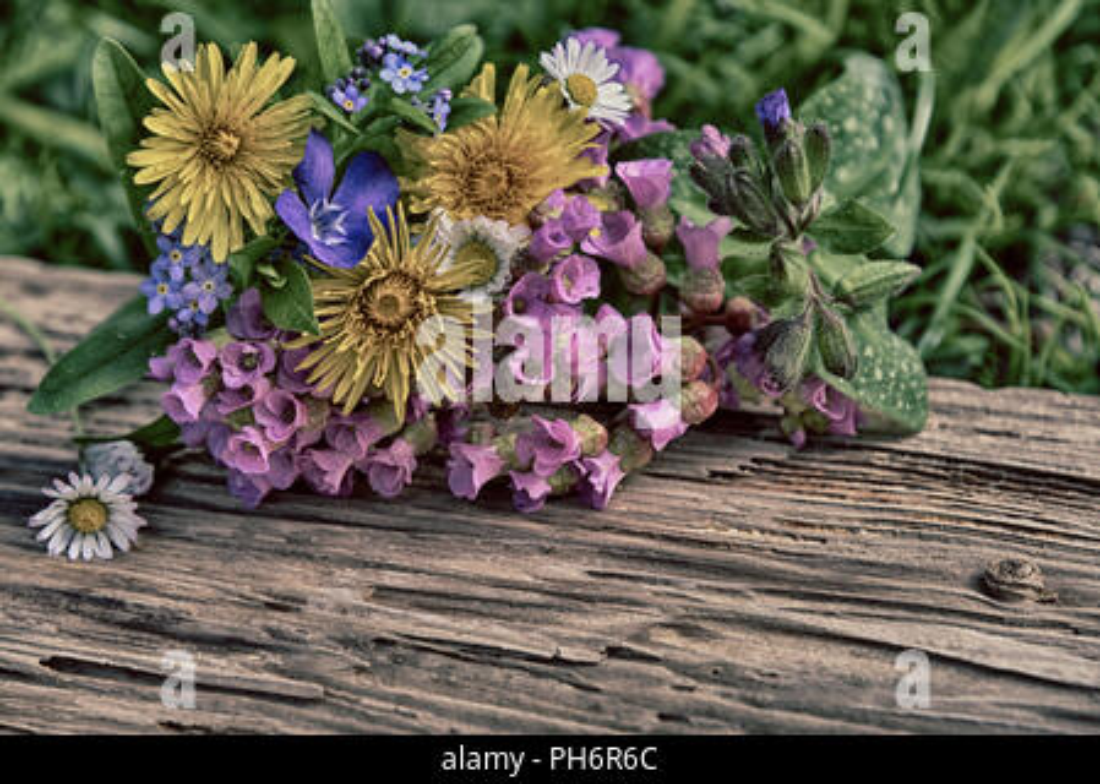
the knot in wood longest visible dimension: 1.5 cm.
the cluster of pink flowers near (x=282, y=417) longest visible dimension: 5.9 cm.
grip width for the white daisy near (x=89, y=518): 2.3 cm.
